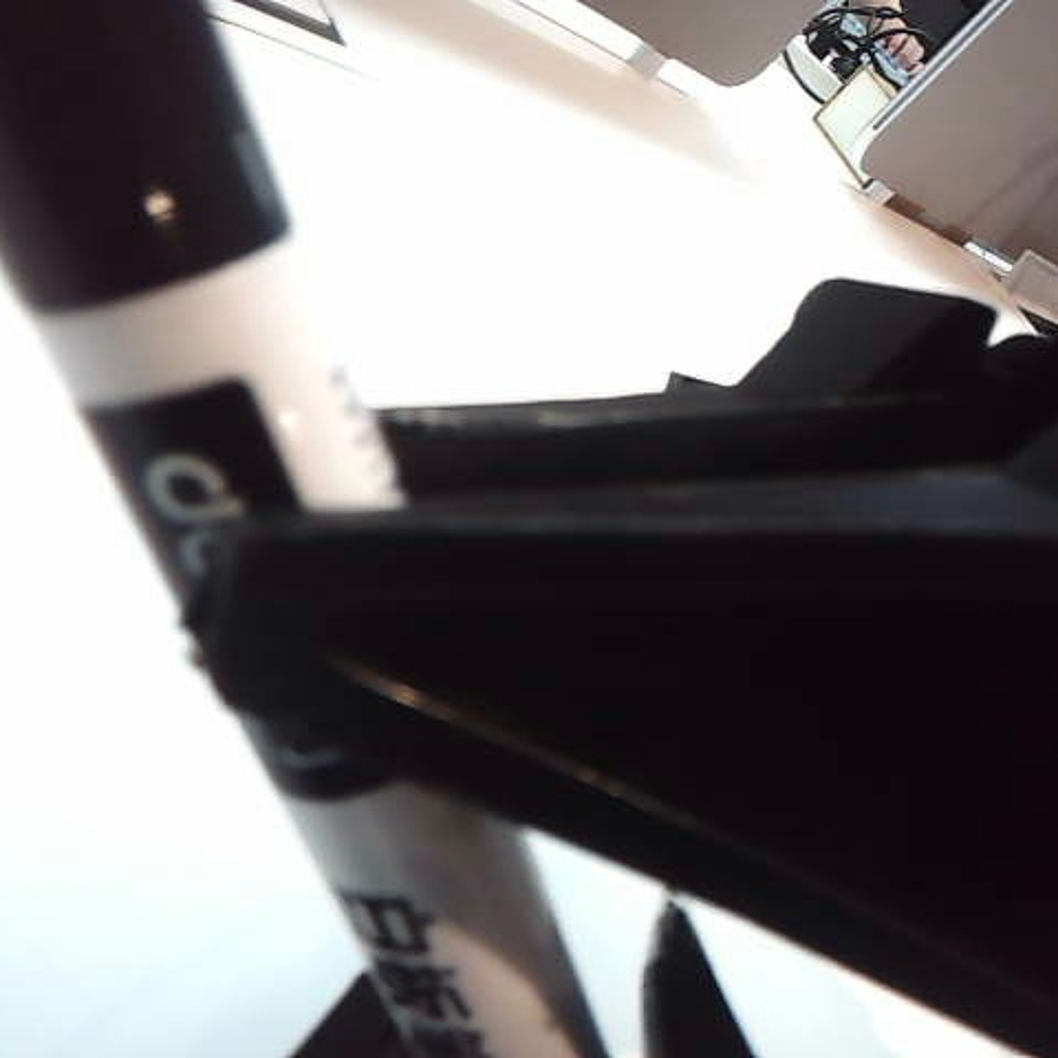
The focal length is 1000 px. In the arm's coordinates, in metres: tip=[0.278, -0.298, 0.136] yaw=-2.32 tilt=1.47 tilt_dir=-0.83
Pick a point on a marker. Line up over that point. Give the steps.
Marker: at (89, 122)
Going straight down, the gripper lands at: (546, 932)
Error right in the picture: about -0.058 m
Error up in the picture: about -0.006 m (measured in the arm's xy plane; from this camera angle, the point appears above the landing spot)
Picture right, in the arm's axes = (cos(yaw), sin(yaw)) = (cos(-2.32), sin(-2.32)) = (-0.681, -0.732)
Picture up, in the arm's axes = (-sin(yaw), cos(yaw)) = (0.732, -0.681)
Move = error right * picture right + error up * picture up = -0.058 * (-0.681, -0.732) + (-0.006) * (0.732, -0.681) = (0.035, 0.047) m
Goal = tip + move = (0.278, -0.298) + (0.035, 0.047) = (0.313, -0.251) m
Length of the move = sqrt(0.035^2 + 0.047^2) = 0.059 m
Lined up to begin with (within 0.02 m)? 0.059 >= 0.02, so no
